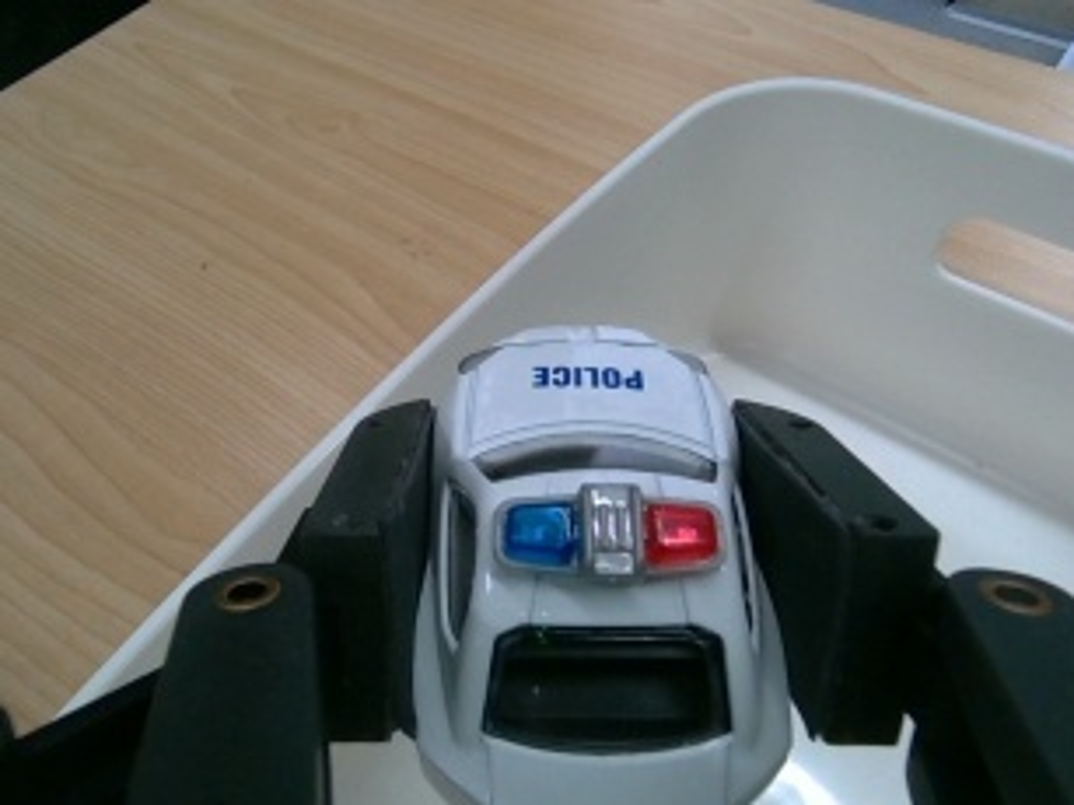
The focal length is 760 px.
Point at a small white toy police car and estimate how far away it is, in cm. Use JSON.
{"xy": [603, 708], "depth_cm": 7.3}
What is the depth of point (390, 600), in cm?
7.3
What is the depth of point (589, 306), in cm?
18.5
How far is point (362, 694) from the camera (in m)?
0.075
